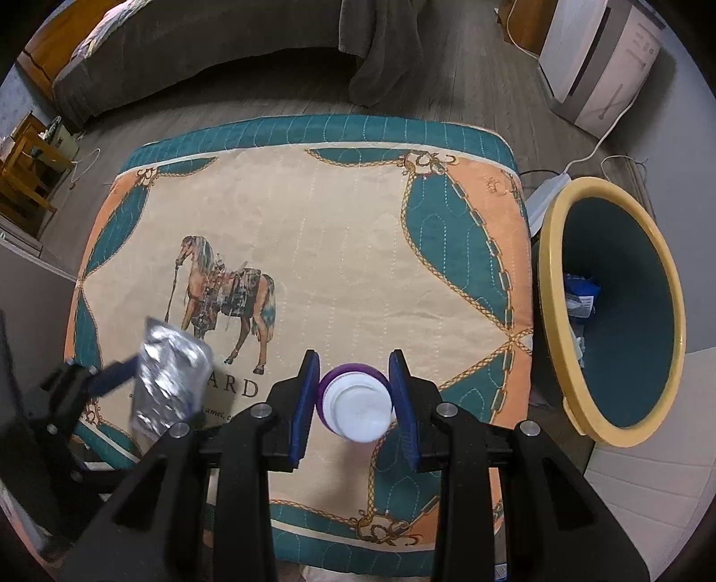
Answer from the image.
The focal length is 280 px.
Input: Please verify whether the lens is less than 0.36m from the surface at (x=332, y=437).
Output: Yes
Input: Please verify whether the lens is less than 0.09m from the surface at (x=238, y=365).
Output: No
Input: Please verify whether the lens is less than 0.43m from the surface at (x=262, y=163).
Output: Yes
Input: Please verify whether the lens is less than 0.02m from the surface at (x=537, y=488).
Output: No
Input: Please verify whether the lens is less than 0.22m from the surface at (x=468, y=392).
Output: Yes
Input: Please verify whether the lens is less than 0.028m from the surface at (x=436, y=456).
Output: No
